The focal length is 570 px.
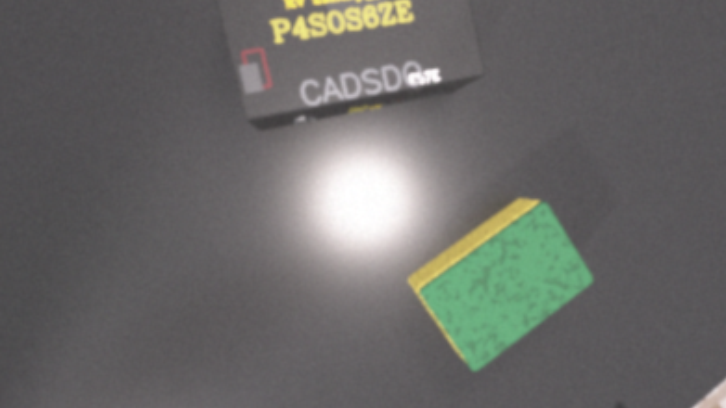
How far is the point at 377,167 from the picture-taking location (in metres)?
0.332

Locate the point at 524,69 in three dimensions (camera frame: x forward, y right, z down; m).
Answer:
(0.335, 0.099, -0.083)

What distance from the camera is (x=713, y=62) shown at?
0.345m

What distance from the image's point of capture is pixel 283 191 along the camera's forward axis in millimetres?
328

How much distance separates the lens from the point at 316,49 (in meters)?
0.259

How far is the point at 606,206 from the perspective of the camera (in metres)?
0.344

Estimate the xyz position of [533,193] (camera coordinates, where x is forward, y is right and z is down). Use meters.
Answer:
(0.340, 0.106, -0.007)

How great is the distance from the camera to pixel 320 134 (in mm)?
328

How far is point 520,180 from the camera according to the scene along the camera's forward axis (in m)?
0.339

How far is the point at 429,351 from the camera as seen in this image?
0.340 metres

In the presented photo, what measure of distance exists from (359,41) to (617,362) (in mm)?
261

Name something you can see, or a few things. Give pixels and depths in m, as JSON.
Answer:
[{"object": "sponge", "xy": [502, 280], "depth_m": 0.300}]
